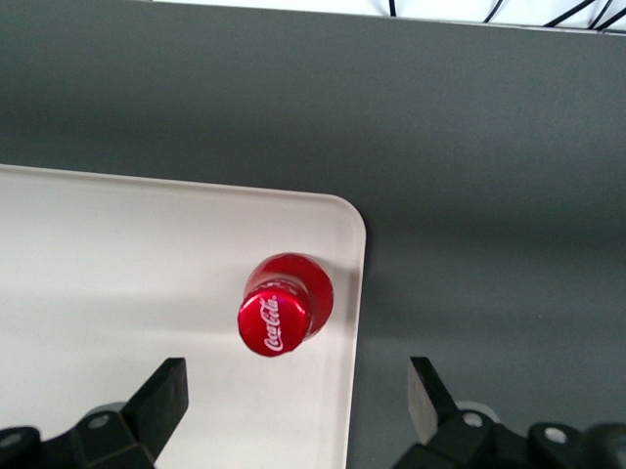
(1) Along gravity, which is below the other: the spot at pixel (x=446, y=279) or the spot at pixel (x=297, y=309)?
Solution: spot at pixel (x=446, y=279)
